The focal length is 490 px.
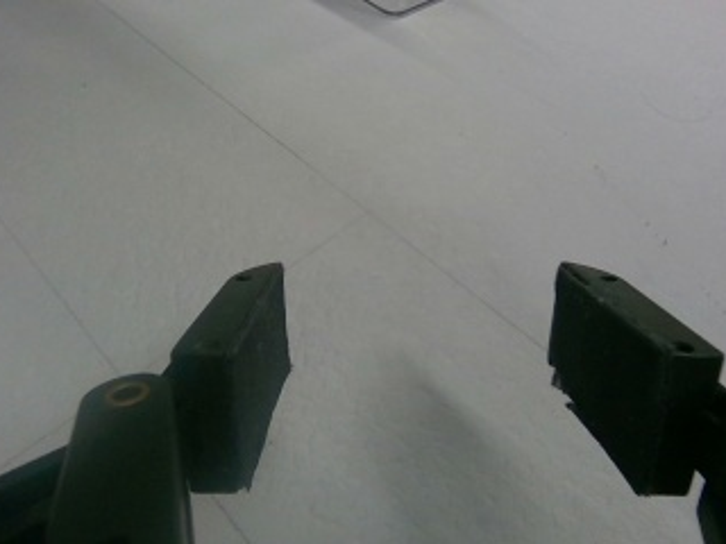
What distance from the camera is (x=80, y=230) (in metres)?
0.162

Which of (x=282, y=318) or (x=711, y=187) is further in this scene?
(x=711, y=187)

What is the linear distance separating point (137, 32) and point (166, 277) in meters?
0.145

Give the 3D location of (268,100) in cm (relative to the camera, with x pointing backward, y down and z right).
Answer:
(-20.7, -7.2, -3.9)

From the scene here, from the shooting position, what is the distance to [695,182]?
0.197 meters

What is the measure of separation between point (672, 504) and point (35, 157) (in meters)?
0.225

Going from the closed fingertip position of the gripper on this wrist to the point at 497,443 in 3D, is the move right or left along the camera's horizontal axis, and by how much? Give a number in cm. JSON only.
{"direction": "right", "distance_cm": 2.4}

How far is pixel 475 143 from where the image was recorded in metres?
0.201

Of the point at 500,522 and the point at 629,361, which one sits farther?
the point at 500,522

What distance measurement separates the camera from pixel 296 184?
18.0 centimetres

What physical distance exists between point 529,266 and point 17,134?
0.193 meters

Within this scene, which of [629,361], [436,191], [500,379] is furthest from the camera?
[436,191]

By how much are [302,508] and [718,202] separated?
0.631ft

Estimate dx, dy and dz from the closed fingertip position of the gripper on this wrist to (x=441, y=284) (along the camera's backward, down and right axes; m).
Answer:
(-0.046, -0.004, 0.014)

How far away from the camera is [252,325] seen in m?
0.080

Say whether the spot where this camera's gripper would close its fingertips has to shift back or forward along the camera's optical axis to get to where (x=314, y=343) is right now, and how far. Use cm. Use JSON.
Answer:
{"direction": "forward", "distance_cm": 3.1}

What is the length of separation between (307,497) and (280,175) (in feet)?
0.366

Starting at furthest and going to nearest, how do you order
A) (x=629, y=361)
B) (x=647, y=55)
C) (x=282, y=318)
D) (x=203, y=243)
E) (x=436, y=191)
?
(x=647, y=55) → (x=436, y=191) → (x=203, y=243) → (x=282, y=318) → (x=629, y=361)

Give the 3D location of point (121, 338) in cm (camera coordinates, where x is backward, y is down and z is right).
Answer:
(-14.0, 1.9, -6.8)

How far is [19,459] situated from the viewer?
4.73 inches

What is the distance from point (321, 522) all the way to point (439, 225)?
0.102m

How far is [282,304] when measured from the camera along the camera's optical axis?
4.16 inches

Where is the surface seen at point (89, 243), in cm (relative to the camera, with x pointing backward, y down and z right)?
(-15.9, -0.9, -8.7)

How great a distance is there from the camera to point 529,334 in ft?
0.491

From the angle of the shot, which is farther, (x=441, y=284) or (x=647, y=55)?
(x=647, y=55)

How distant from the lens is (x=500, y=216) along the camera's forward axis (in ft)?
0.584

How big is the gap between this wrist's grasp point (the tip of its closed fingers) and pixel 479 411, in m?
0.043
